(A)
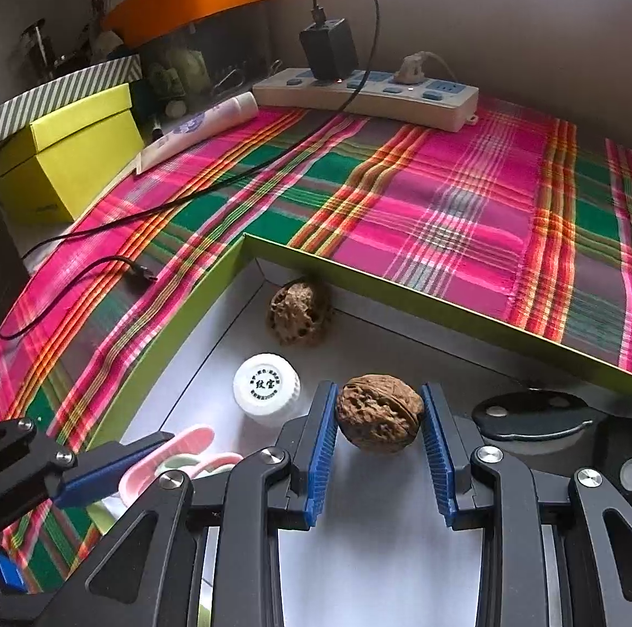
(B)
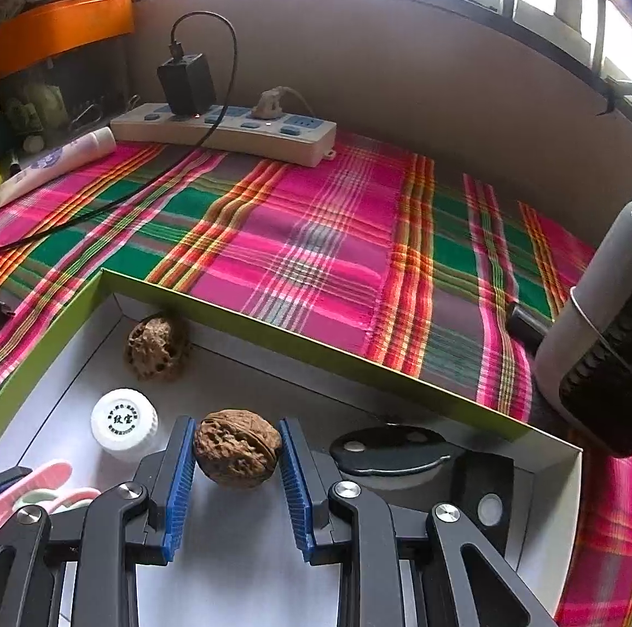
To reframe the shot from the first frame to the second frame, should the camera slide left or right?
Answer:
right
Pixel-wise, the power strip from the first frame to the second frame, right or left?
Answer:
left
